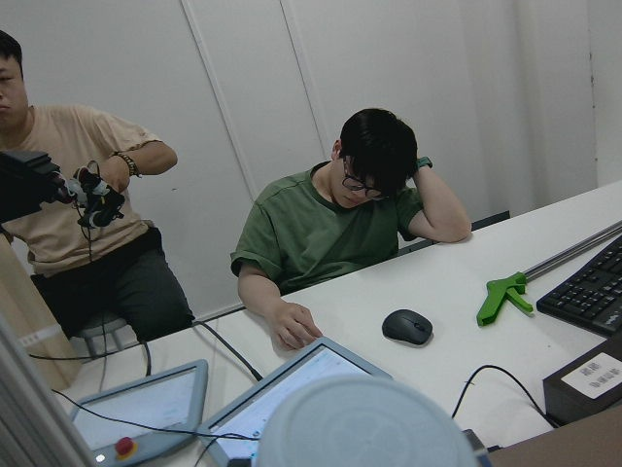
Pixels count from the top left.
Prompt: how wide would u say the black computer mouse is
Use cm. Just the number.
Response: 6.1

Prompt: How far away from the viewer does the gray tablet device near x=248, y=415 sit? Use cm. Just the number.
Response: 77.7

